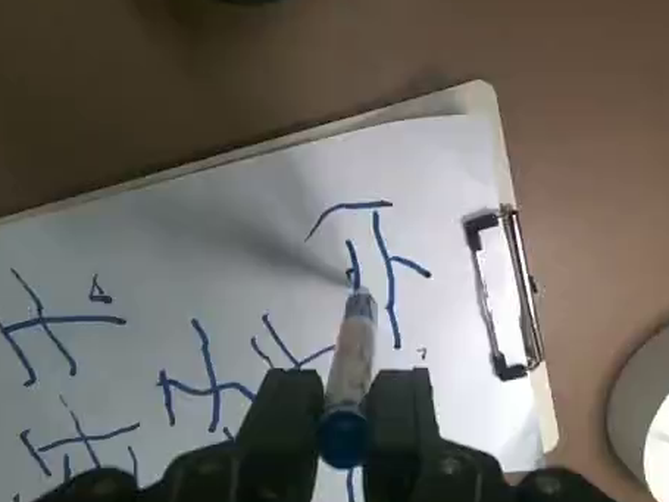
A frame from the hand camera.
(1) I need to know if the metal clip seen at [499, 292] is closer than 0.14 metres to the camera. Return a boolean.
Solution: false
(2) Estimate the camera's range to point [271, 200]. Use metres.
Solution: 0.266 metres
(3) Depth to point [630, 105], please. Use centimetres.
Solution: 27.1 centimetres
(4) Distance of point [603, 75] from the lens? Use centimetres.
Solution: 26.5 centimetres
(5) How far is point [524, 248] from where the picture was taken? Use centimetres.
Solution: 29.0 centimetres
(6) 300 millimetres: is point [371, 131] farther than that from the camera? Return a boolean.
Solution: false
